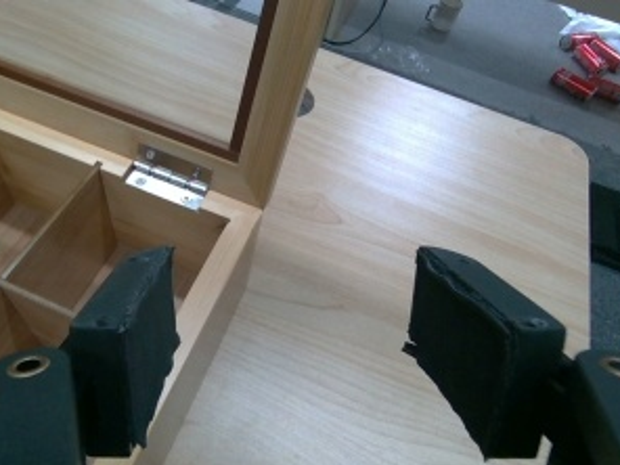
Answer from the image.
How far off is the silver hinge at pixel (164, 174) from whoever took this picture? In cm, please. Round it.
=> Around 22 centimetres.
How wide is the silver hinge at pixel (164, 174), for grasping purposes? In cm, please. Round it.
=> About 2 centimetres across.
